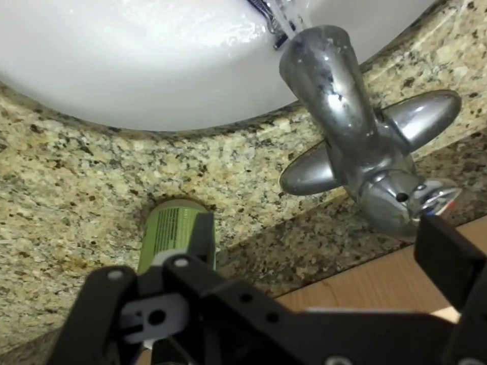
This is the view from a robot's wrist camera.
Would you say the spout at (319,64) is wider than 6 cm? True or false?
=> false
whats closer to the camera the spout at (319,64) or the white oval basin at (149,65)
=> the spout
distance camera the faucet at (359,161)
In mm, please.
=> 257 mm
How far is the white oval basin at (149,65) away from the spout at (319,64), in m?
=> 0.229 m
